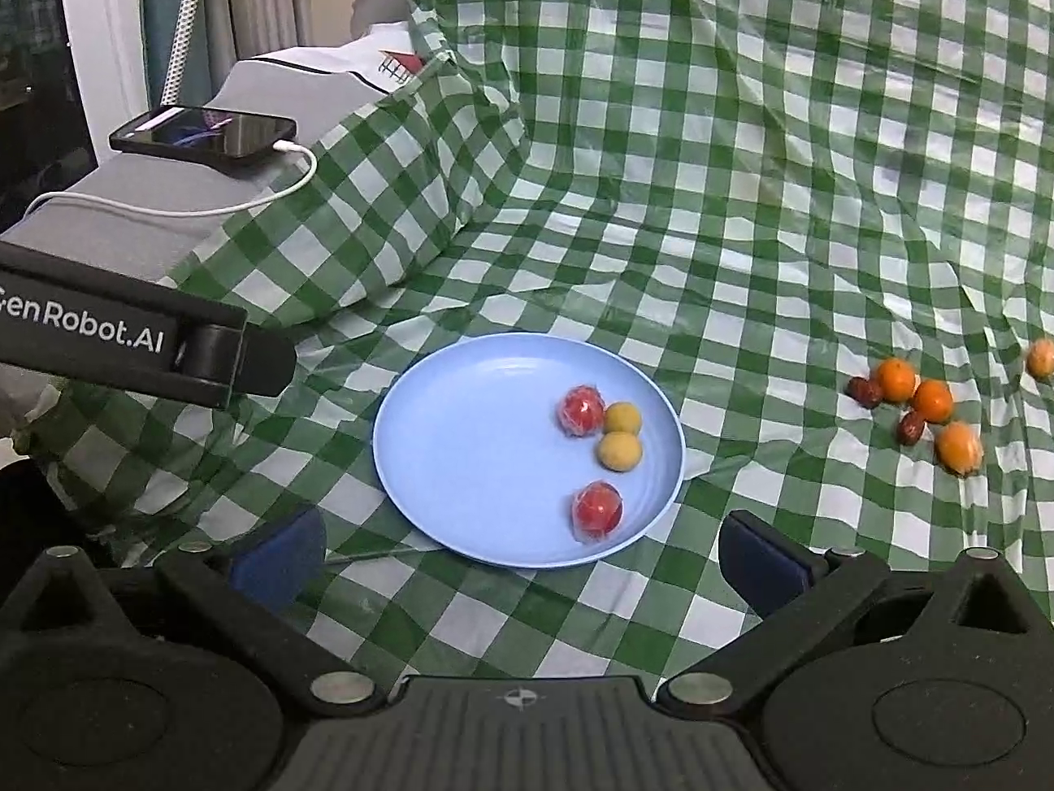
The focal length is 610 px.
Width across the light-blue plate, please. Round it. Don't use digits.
twenty centimetres
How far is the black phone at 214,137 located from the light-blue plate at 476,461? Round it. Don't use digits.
thirty-one centimetres
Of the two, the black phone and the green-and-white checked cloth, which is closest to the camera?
the black phone
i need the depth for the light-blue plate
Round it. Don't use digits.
thirty-nine centimetres
